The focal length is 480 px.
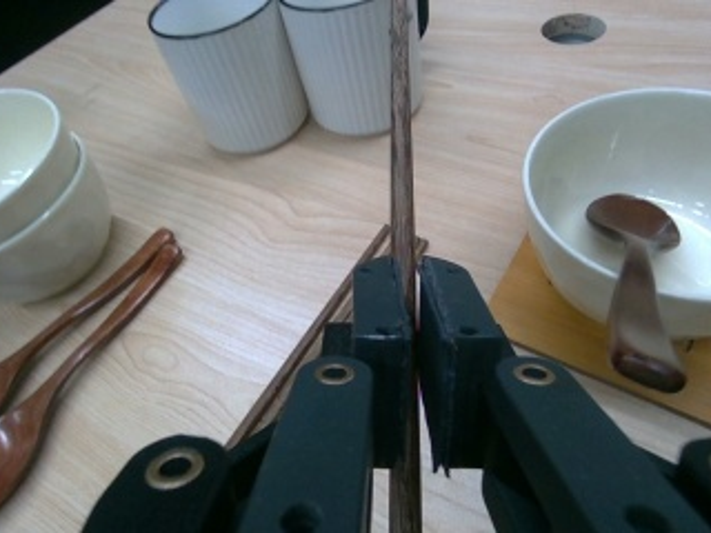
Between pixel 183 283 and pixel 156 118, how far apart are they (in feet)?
0.646

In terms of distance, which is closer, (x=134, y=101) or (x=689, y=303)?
(x=689, y=303)

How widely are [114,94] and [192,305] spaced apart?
0.290 meters

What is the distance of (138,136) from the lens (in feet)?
1.342

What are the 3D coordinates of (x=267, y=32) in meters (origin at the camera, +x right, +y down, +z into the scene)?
(-0.055, -0.147, 0.303)

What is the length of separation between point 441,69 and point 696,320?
0.288 meters

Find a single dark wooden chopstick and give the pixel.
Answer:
[403, 143]

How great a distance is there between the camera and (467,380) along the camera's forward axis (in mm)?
76

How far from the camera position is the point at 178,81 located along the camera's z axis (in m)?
0.321

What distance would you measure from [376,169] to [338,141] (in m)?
0.047

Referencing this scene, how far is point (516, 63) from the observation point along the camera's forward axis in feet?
1.227

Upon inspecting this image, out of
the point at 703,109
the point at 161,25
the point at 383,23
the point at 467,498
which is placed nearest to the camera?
the point at 467,498

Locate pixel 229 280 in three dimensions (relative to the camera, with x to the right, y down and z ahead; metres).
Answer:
(-0.075, 0.009, 0.292)

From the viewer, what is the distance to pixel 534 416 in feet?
0.198

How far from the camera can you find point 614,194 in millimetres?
249

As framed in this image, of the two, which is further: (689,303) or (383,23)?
(383,23)

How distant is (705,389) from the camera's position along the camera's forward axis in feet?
0.659

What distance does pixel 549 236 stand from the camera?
18.4 cm
